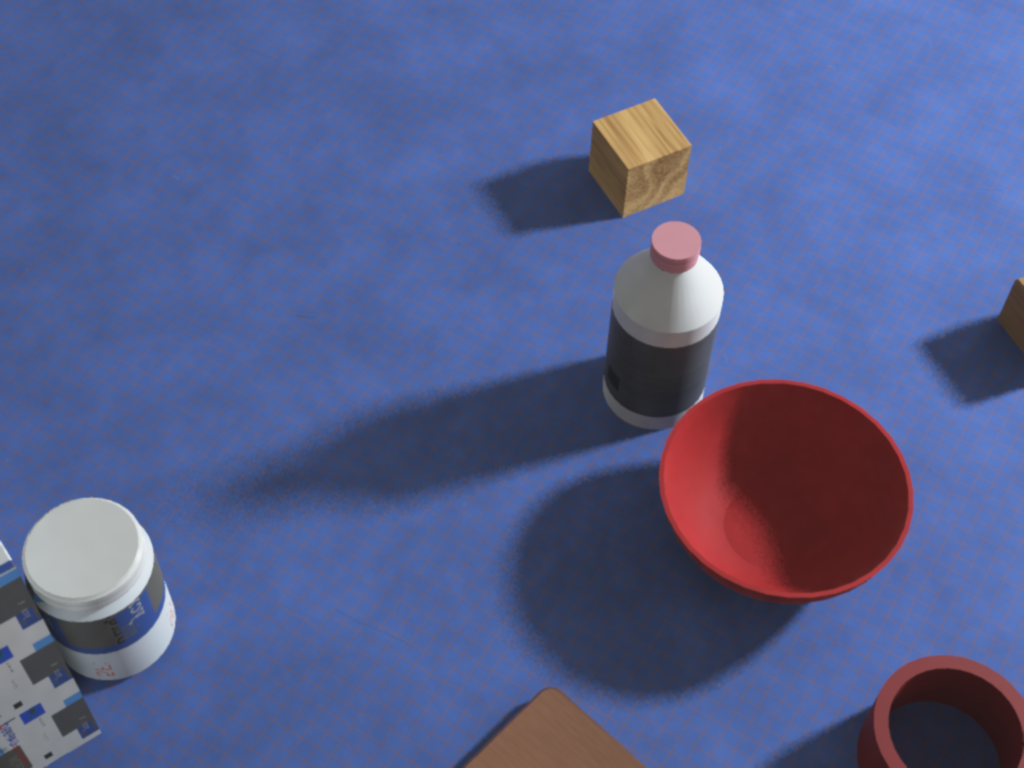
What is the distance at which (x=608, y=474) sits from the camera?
40.77 inches

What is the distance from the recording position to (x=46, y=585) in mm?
866

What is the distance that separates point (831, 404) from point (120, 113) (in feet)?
1.94

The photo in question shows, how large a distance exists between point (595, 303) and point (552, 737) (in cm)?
33.2

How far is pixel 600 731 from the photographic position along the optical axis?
3.022ft

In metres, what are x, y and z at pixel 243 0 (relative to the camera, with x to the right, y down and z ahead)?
(-0.221, -0.315, 1.288)

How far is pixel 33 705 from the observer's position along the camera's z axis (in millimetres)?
858

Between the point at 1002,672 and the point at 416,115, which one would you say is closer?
the point at 1002,672

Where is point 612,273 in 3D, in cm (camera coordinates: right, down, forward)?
(7.3, -8.0, 113.2)

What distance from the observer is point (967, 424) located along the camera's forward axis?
41.85 inches

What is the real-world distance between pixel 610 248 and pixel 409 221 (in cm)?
14.9

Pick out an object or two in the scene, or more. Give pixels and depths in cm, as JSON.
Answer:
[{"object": "jar", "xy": [99, 588], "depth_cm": 86.6}, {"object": "bottle", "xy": [661, 329], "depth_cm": 96.6}]

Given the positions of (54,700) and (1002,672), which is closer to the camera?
(54,700)

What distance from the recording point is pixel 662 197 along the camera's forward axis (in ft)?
3.83

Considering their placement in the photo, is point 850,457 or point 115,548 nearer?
point 115,548

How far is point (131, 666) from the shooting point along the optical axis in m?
0.93

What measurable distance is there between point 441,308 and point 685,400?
19.2 cm

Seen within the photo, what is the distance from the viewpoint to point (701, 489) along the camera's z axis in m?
1.01
